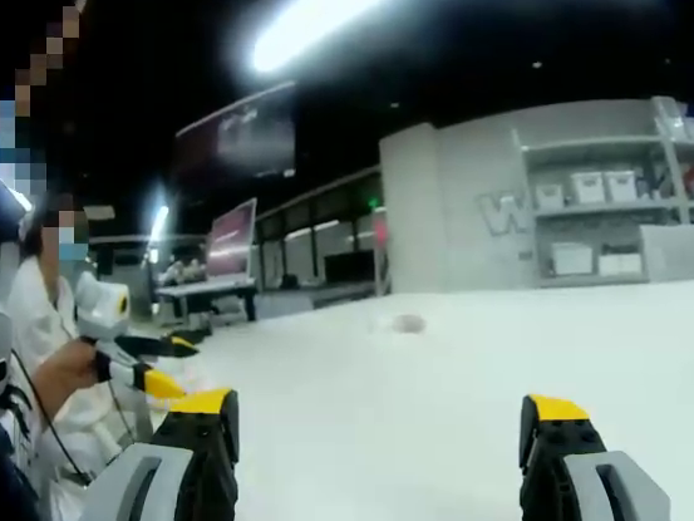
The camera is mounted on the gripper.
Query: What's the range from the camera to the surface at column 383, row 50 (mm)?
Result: I'd say 1878 mm.
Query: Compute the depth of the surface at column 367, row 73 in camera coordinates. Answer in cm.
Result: Roughly 220.7 cm from the viewpoint.
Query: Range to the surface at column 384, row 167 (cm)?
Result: Roughly 315.1 cm.
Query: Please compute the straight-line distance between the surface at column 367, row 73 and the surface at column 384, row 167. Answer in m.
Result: It comes to 1.237 m.
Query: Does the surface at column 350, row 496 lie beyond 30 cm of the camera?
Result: no
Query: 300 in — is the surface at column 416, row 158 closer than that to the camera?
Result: yes
